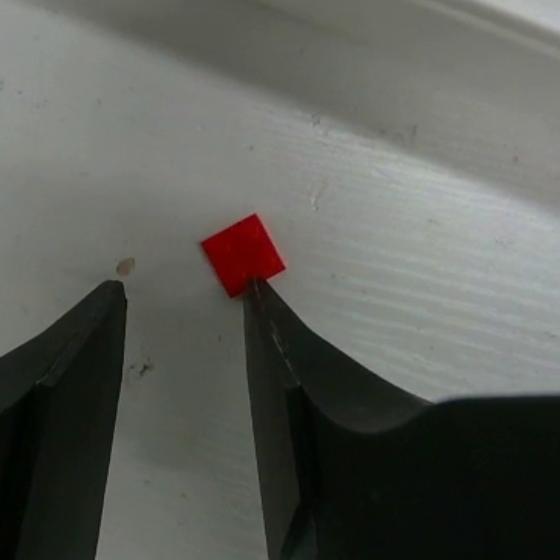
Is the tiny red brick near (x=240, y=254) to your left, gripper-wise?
No

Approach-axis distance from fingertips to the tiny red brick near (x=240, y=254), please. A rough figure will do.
1 cm

